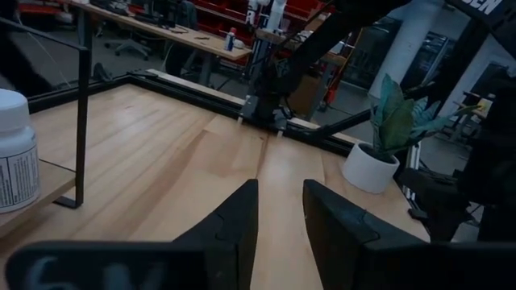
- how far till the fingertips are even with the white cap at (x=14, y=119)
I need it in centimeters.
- ~9 cm
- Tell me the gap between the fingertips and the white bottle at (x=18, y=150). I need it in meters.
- ~0.22 m
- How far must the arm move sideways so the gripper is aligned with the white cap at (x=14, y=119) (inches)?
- left 8 in
